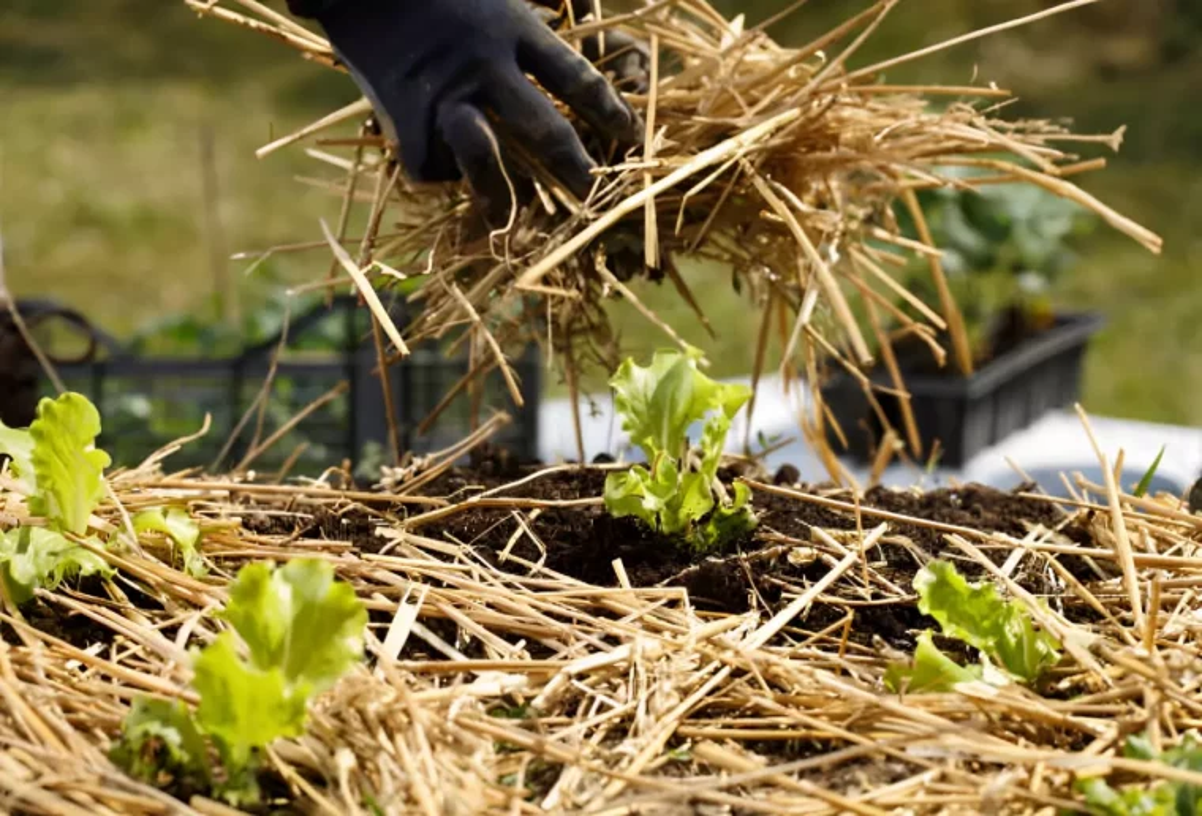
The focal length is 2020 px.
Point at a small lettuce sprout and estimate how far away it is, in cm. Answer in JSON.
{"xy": [253, 683], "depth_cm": 68.3}
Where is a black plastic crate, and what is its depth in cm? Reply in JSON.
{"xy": [298, 381], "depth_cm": 174.9}
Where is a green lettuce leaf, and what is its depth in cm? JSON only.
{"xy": [298, 622], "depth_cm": 71.7}
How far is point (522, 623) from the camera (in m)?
0.81
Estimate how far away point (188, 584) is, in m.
0.82
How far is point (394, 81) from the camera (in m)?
0.96
